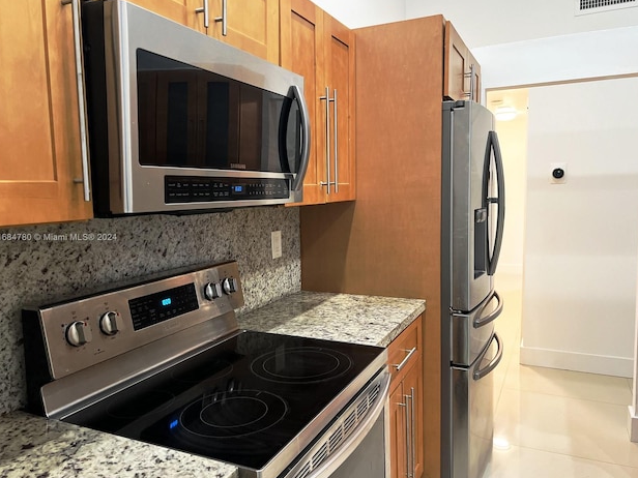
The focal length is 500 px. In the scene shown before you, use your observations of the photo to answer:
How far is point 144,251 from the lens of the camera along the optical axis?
1521 millimetres

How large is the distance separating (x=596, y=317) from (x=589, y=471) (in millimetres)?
1502

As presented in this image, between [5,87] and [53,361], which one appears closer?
[5,87]

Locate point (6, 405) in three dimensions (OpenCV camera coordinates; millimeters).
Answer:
(-712, 379, 1130)

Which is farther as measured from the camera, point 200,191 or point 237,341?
point 237,341

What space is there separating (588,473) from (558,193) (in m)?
1.99

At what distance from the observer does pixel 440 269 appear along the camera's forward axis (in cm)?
214

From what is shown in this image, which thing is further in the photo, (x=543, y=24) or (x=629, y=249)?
(x=629, y=249)

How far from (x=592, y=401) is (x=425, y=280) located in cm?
195

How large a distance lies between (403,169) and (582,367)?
2619 mm

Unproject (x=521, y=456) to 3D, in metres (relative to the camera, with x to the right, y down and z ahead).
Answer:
(1.07, 1.16, 2.65)

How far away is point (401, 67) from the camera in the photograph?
211 centimetres

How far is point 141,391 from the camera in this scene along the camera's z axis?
1304mm

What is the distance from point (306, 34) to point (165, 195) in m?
0.98

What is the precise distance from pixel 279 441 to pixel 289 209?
1424mm

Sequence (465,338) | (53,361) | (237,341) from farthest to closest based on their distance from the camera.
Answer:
(465,338)
(237,341)
(53,361)

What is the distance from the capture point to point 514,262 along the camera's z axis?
7.61 m

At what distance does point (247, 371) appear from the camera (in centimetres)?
143

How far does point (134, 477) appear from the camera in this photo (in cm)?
89

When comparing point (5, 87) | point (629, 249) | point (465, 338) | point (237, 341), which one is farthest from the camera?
point (629, 249)

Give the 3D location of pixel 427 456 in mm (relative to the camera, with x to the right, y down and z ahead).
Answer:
(483, 973, 2226)

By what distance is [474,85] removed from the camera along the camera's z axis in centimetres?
265

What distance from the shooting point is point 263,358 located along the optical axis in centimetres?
153
